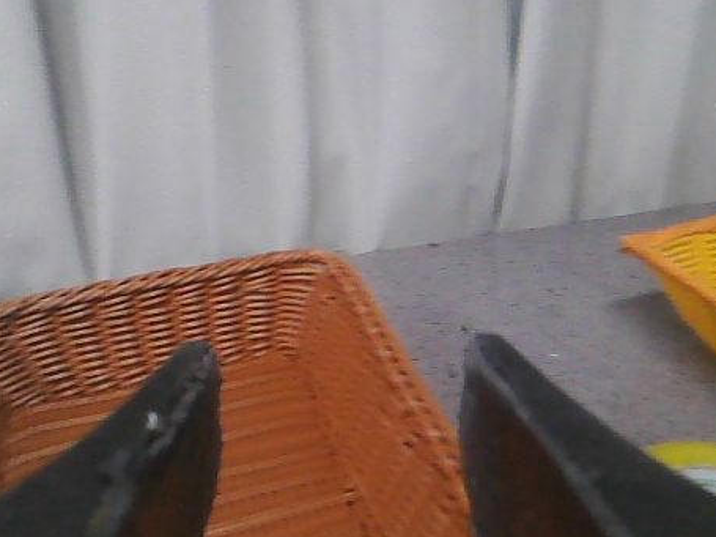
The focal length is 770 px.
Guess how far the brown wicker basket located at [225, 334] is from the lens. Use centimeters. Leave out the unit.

49.7

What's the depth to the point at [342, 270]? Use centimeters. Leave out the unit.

48.4

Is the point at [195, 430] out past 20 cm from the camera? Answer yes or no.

No.

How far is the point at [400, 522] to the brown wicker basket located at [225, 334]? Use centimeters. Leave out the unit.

19.1

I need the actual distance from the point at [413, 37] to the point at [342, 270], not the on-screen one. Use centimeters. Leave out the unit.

19.8

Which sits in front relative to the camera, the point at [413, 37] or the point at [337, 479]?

point at [337, 479]

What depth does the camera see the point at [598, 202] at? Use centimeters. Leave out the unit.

72.3

